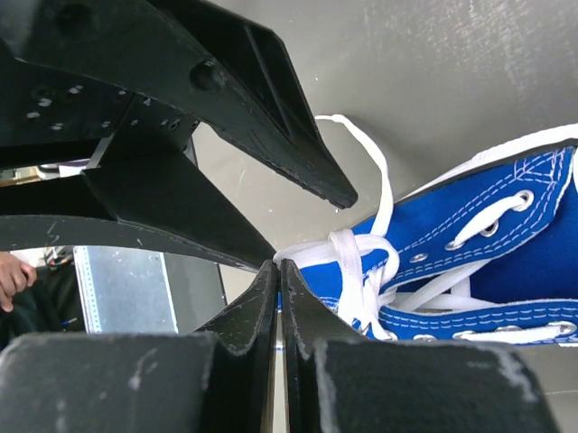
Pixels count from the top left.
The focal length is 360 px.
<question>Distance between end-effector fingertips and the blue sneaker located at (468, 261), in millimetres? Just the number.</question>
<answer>81</answer>
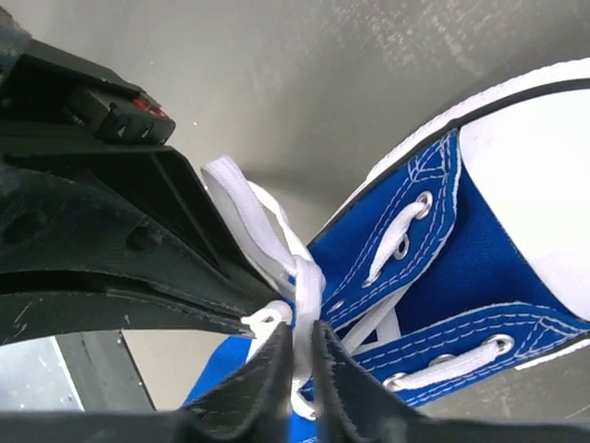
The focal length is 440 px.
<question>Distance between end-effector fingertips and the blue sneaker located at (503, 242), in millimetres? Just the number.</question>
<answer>69</answer>
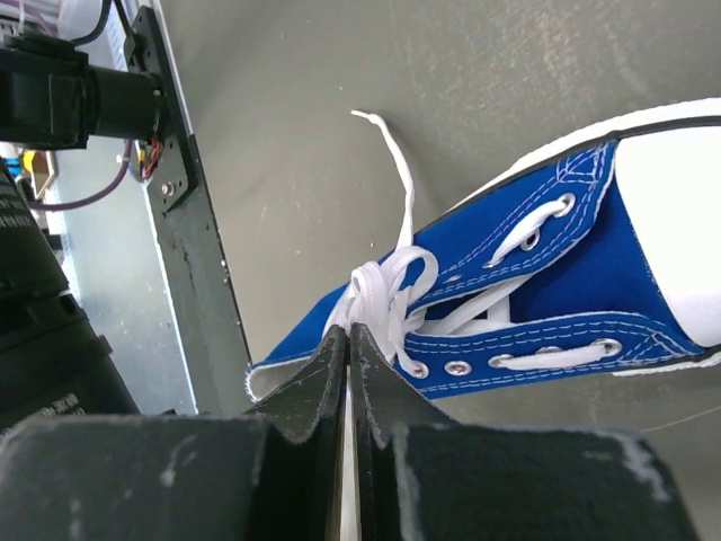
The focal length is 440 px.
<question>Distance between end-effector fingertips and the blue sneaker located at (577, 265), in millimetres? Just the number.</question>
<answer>82</answer>
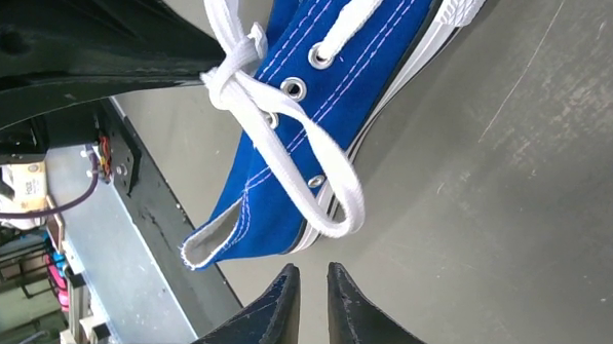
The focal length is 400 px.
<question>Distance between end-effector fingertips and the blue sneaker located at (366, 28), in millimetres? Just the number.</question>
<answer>88</answer>
